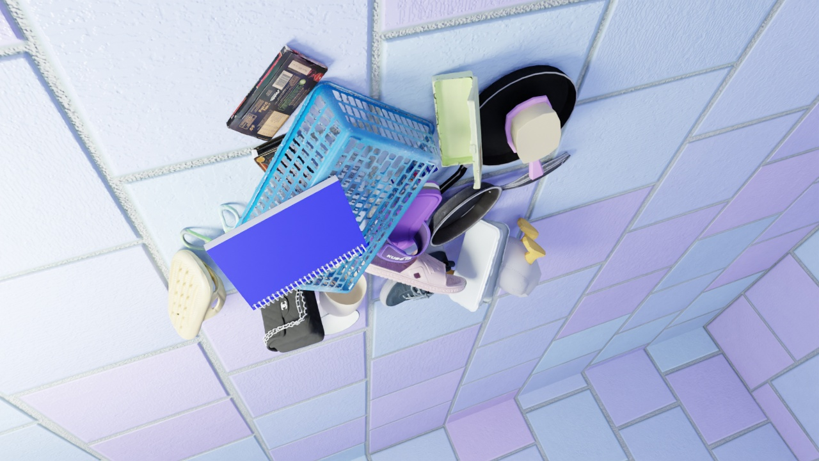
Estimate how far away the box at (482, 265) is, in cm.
132.6
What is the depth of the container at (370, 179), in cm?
96.8
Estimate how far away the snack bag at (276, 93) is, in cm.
82.6
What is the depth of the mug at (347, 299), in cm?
128.6
